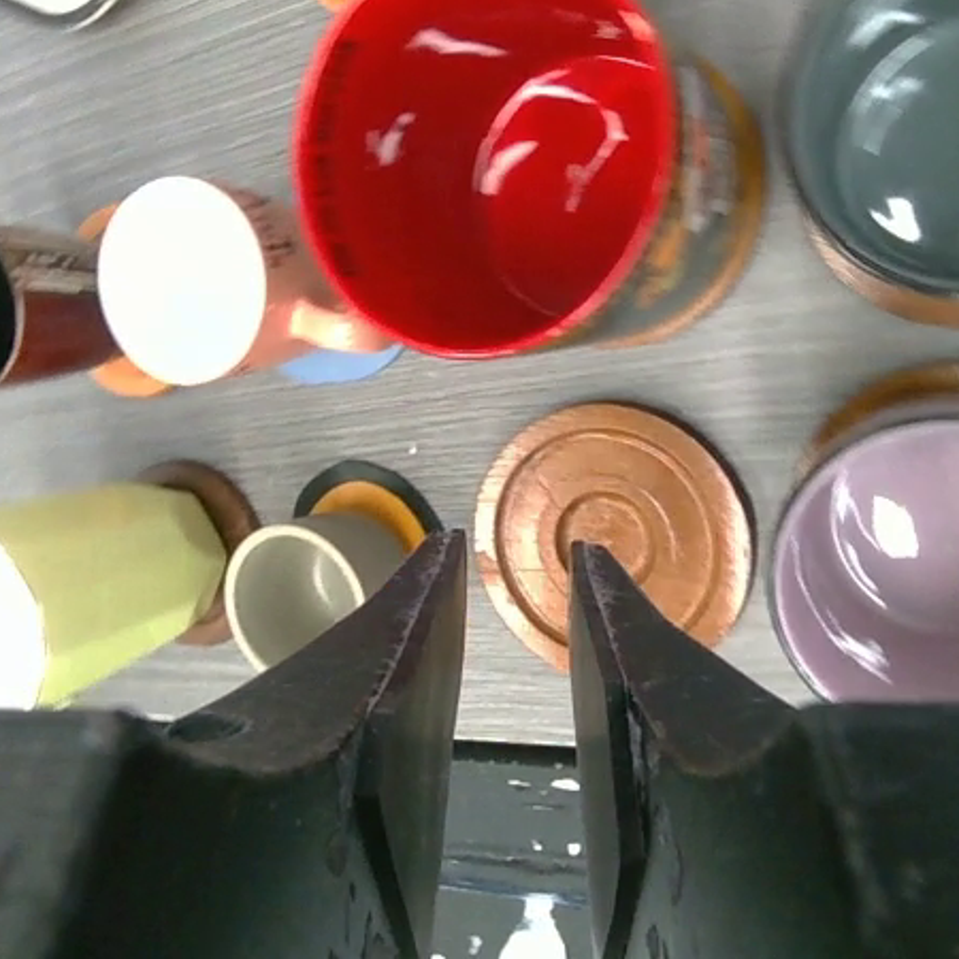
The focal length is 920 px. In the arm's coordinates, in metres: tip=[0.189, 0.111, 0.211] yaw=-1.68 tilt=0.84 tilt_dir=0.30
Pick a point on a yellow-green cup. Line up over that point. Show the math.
Yellow-green cup: pixel (41, 587)
Where the gripper would land: (748, 428)
Gap right in the image ≈ -0.224 m
Gap up in the image ≈ -0.056 m
Image right, in the arm's axes = (cos(yaw), sin(yaw)) = (cos(-1.68), sin(-1.68)) = (-0.109, -0.994)
Image up, in the arm's axes = (-sin(yaw), cos(yaw)) = (0.994, -0.109)
Move = gap right × image right + gap up × image up = -0.224 × (-0.109, -0.994) + (-0.056) × (0.994, -0.109) = (-0.031, 0.229) m
Goal = tip + move = (0.189, 0.111) + (-0.031, 0.229) = (0.158, 0.340) m
Distance to move = √((-0.031)² + 0.229²) = 0.231 m
Already lined up (within 0.02 m)? 0.231 ≥ 0.02, so no
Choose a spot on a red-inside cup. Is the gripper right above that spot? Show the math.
Red-inside cup: pixel (486, 111)
Where the gripper would land: (748, 428)
Gap right in the image ≈ -0.081 m
Gap up in the image ≈ 0.108 m
Image right, in the arm's axes = (cos(yaw), sin(yaw)) = (cos(-1.68), sin(-1.68)) = (-0.109, -0.994)
Image up, in the arm's axes = (-sin(yaw), cos(yaw)) = (0.994, -0.109)
Move = gap right × image right + gap up × image up = -0.081 × (-0.109, -0.994) + 0.108 × (0.994, -0.109) = (0.116, 0.069) m
Goal = tip + move = (0.189, 0.111) + (0.116, 0.069) = (0.305, 0.180) m
Distance to move = √(0.116² + 0.069²) = 0.135 m
Lined up (within 0.02 m)? 0.135 ≥ 0.02, so no
